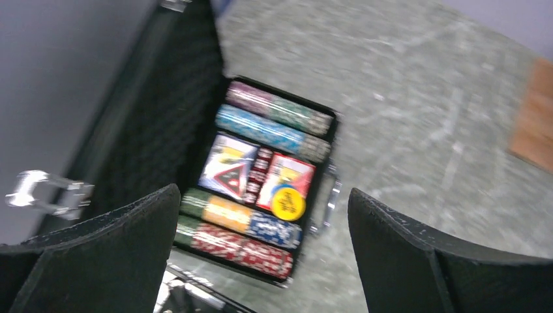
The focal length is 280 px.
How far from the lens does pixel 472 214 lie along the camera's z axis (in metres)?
0.51

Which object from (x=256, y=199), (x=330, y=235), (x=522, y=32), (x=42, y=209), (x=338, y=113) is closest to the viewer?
(x=42, y=209)

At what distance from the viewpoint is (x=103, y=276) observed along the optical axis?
0.08 m

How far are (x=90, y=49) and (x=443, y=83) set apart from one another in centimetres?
59.1

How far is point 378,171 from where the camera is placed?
503mm

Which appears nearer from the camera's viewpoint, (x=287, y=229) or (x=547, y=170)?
(x=287, y=229)

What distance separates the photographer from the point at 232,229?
0.42 metres

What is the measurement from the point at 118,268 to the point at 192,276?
388mm

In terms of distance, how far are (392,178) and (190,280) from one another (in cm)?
38.2

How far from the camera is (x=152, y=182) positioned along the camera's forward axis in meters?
0.34

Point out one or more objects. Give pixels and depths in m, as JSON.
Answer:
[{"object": "foam-lined lid", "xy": [147, 117], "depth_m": 0.276}, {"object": "yellow disc", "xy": [287, 205], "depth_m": 0.435}, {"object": "red triangular token", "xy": [229, 171], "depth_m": 0.443}, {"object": "card box", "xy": [290, 175], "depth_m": 0.453}]

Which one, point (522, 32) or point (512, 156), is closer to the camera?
point (512, 156)

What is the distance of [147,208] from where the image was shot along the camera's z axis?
0.358ft

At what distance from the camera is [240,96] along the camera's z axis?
1.493ft

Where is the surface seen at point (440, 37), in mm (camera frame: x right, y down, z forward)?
(339, -248, 573)

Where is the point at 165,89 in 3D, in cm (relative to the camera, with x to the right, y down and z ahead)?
(-11.6, -7.2, 29.4)

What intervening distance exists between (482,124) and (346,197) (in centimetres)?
31.7

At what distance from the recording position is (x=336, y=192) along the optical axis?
48.6 cm
